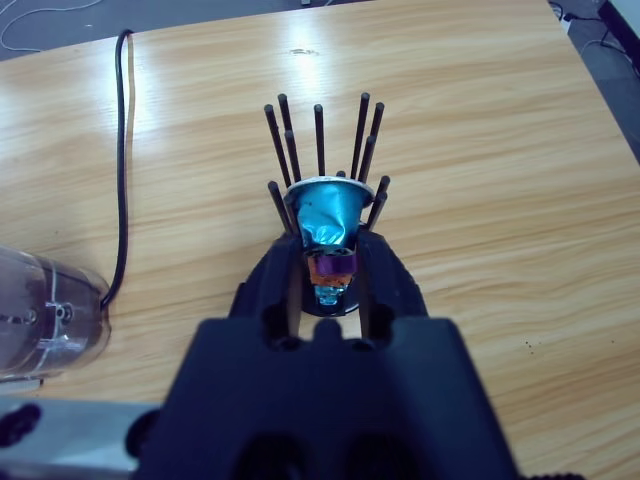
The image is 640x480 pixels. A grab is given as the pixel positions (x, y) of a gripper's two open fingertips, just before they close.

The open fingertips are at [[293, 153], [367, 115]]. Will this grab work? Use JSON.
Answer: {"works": false, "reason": "finger_hits_object"}

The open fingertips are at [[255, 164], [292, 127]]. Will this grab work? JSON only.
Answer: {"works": true}

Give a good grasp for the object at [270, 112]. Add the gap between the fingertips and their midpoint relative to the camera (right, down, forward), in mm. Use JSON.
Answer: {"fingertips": [[258, 160], [307, 138]], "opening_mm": 33, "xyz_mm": [-27, -62, 178]}

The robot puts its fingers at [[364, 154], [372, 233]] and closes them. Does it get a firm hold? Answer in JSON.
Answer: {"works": false, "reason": "finger_hits_object"}

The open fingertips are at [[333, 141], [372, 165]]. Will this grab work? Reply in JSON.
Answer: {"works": true}

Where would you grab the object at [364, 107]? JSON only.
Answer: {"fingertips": [[337, 140], [377, 146]]}

